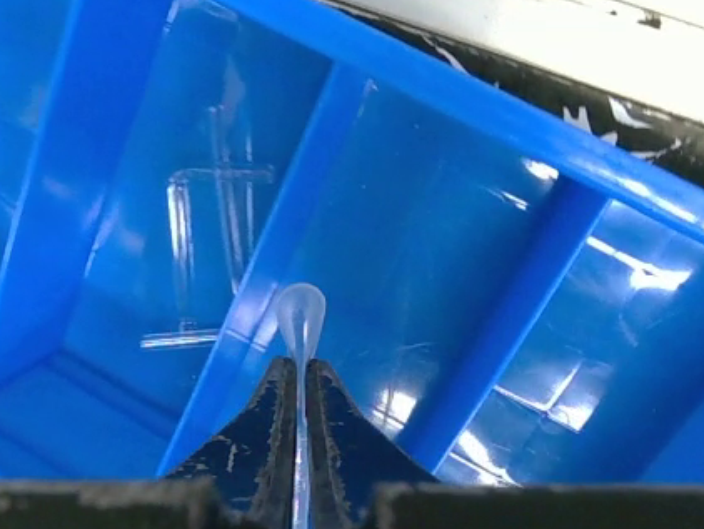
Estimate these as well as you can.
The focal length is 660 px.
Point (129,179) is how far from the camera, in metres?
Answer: 0.271
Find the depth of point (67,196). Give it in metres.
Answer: 0.244
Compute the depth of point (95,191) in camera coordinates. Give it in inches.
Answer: 10.4
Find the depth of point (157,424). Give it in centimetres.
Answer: 28.2
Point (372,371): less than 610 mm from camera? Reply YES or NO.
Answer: YES
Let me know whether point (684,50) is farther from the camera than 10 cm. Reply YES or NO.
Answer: YES
